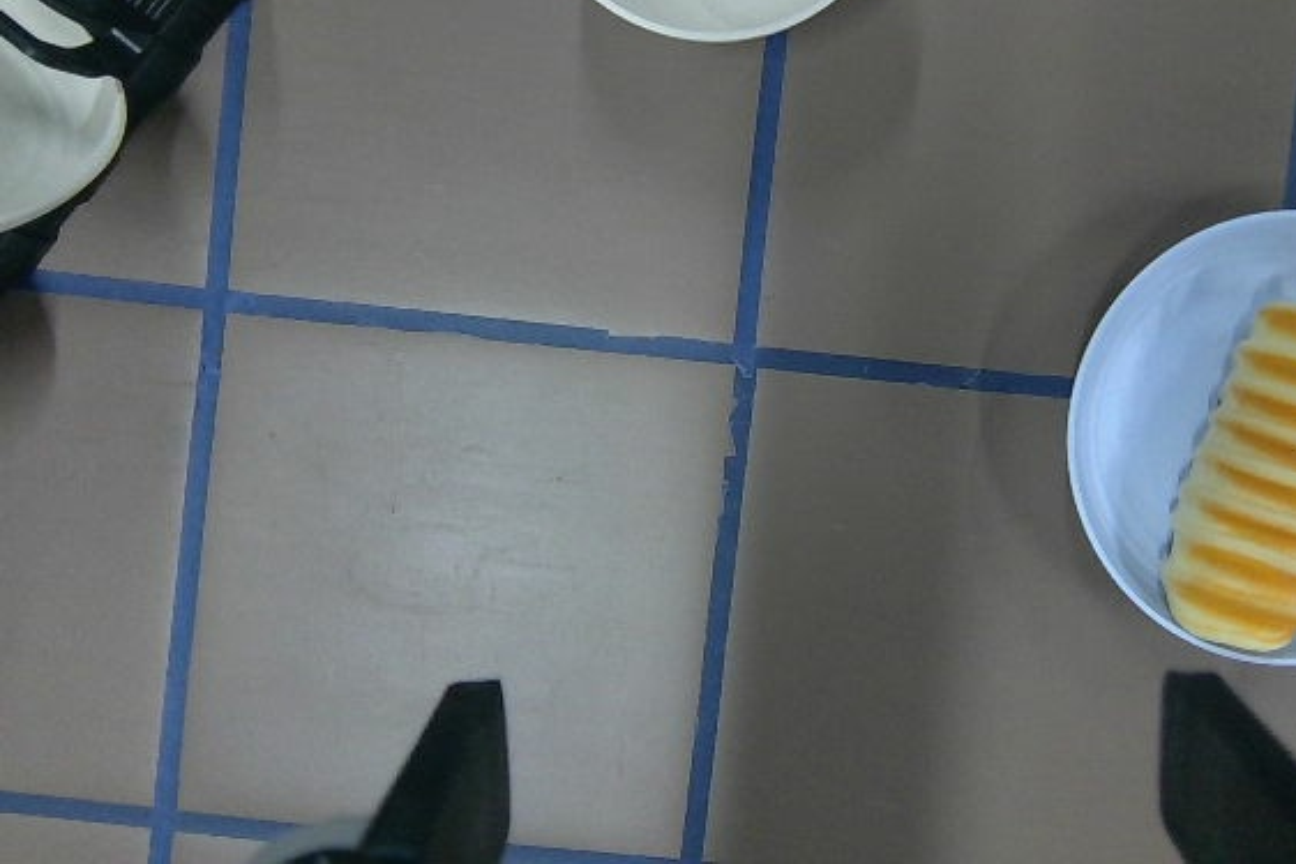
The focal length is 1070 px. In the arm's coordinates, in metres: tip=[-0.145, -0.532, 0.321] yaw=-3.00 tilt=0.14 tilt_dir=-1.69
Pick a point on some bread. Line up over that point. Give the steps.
Bread: at (1269, 482)
Where the gripper would land: (753, 456)
Error right in the image ≈ 0.214 m
Error up in the image ≈ -0.012 m
Image right, in the arm's axes = (cos(yaw), sin(yaw)) = (cos(-3.00), sin(-3.00)) = (-0.990, -0.141)
Image up, in the arm's axes = (-sin(yaw), cos(yaw)) = (0.141, -0.990)
Move = error right * image right + error up * image up = 0.214 * (-0.990, -0.141) + (-0.012) * (0.141, -0.990) = (-0.214, -0.018) m
New position = tip + move = (-0.145, -0.532) + (-0.214, -0.018) = (-0.359, -0.550) m
Distance to move = sqrt((-0.214)^2 + (-0.018)^2) = 0.215 m
Lined up before moving (within 0.02 m)? 0.215 >= 0.02, so no
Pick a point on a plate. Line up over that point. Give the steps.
Plate: at (1156, 362)
Where the gripper would land: (753, 456)
Error right in the image ≈ 0.185 m
Error up in the image ≈ 0.038 m
Image right, in the arm's axes = (cos(yaw), sin(yaw)) = (cos(-3.00), sin(-3.00)) = (-0.990, -0.141)
Image up, in the arm's axes = (-sin(yaw), cos(yaw)) = (0.141, -0.990)
Move = error right * image right + error up * image up = 0.185 * (-0.990, -0.141) + 0.038 * (0.141, -0.990) = (-0.178, -0.064) m
New position = tip + move = (-0.145, -0.532) + (-0.178, -0.064) = (-0.323, -0.596) m
Distance to move = sqrt((-0.178)^2 + (-0.064)^2) = 0.189 m
Lined up before moving (within 0.02 m)? 0.189 >= 0.02, so no
